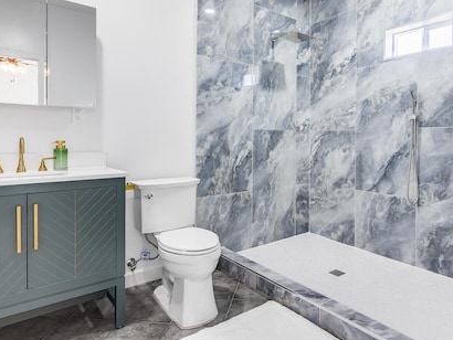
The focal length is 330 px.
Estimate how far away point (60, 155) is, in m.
1.897
